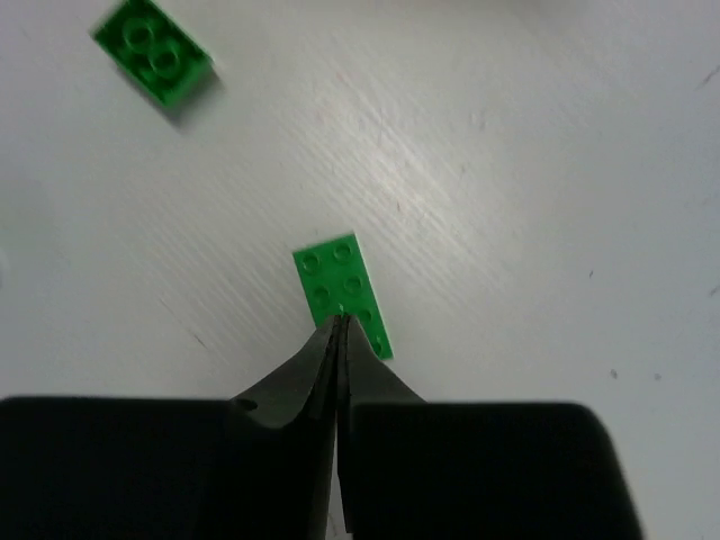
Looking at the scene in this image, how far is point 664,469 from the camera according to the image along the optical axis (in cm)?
22.1

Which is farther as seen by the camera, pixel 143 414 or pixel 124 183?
pixel 124 183

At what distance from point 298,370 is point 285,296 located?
128mm

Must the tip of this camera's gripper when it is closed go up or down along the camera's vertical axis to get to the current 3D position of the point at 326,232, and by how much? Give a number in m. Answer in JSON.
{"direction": "up", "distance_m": 0.039}

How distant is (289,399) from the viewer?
0.261 feet

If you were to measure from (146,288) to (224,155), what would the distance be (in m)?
0.078

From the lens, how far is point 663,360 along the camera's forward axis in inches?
8.63

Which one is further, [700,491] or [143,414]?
[700,491]

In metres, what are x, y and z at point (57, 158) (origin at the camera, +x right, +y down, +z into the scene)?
(-0.154, -0.060, 0.221)

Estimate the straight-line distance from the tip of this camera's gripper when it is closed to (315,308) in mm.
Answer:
69

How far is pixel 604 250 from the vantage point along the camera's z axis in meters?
0.218

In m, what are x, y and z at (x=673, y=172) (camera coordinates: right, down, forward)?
(0.156, -0.052, 0.217)

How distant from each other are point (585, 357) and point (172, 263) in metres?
0.213

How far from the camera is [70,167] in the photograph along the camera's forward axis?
22.2 centimetres

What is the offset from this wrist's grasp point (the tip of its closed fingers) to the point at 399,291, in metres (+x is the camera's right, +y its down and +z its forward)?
(0.026, -0.009, 0.071)

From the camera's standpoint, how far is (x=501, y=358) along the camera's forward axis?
0.221 m

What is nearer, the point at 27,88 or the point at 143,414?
the point at 143,414

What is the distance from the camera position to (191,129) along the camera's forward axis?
220mm

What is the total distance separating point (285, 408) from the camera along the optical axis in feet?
0.242

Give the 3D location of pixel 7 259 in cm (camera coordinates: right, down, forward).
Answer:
(-18.1, -0.9, 22.3)

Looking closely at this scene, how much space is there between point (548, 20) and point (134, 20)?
0.647 feet

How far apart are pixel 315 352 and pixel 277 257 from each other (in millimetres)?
121

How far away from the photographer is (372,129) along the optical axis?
8.61 inches

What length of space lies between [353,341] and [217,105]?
16.1 centimetres

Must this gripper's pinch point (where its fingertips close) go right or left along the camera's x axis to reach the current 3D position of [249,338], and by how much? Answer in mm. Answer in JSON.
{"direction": "left", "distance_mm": 50}
